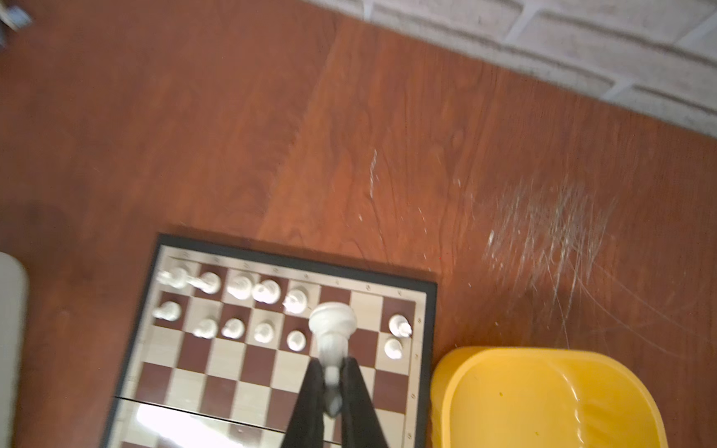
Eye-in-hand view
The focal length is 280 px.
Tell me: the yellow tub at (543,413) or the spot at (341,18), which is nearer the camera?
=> The yellow tub at (543,413) sits closer.
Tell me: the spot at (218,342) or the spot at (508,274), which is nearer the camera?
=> The spot at (218,342) sits closer.
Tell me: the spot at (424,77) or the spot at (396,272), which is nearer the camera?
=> The spot at (396,272) sits closer.
